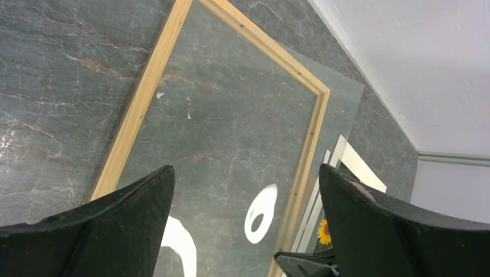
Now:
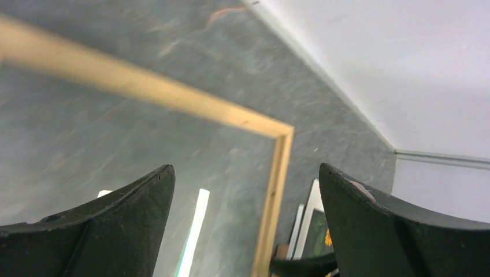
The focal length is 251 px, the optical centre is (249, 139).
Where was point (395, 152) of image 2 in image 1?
[418, 153]
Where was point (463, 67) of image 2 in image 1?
[461, 47]
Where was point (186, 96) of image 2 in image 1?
[261, 33]
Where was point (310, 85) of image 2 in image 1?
[340, 60]
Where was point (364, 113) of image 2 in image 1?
[385, 101]
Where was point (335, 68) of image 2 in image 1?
[361, 52]
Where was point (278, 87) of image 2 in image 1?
[317, 52]
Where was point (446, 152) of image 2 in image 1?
[466, 152]
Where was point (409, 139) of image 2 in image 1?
[428, 135]
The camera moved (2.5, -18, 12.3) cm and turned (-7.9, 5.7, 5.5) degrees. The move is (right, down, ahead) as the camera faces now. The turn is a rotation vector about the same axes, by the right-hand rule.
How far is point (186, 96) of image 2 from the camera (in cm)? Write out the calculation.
In image 1: (261, 33)
Lens distortion: small
Corrected for the turn = (261, 33) rotated by (7.9, -5.7, -5.5) degrees = (223, -10)
Parallax in y = -10 - 96 = -106 px
Pixels from centre = -10 - 139 = -149 px
Depth = (focal length * move down - pixels from centre * move ahead) / parallax = (251 * (-18) - (-149) * 12.3) / (-106) = (-4518 - (-1832.7)) / (-106) = -2685.3 / (-106) = 25.3 cm
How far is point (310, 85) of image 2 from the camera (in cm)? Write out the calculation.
In image 1: (340, 60)
Lens distortion: small
Corrected for the turn = (340, 60) rotated by (7.9, -5.7, -5.5) degrees = (307, 15)
Parallax in y = 15 - 85 = -70 px
Pixels from centre = 15 - 139 = -124 px
Depth = (focal length * move down - pixels from centre * move ahead) / parallax = (251 * (-18) - (-124) * 12.3) / (-70) = (-4518 - (-1525.2)) / (-70) = -2992.8 / (-70) = 42.8 cm
